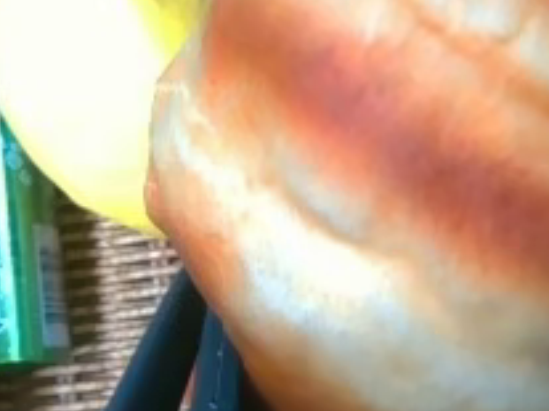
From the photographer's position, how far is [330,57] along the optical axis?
3.17 inches

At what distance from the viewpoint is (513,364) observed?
0.272 ft

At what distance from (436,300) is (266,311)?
0.018 meters

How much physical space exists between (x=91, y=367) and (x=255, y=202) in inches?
6.61

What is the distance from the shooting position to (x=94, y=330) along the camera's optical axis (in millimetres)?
243

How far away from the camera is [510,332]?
0.081m

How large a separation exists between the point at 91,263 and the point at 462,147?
0.183 metres

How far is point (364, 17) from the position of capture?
0.259 feet

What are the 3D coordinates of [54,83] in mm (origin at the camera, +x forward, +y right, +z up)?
(191, -46, 25)

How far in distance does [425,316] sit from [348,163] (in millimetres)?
16

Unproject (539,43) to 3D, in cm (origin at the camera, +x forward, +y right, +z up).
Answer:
(7.4, 2.3, 1.4)

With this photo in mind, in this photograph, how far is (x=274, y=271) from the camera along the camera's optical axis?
3.41 inches

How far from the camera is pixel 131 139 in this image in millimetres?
191

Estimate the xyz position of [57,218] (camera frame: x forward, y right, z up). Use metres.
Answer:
(0.244, -0.059, -0.004)

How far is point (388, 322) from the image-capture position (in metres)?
0.083

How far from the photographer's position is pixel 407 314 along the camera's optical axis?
82mm

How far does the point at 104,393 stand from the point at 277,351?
16.3 centimetres
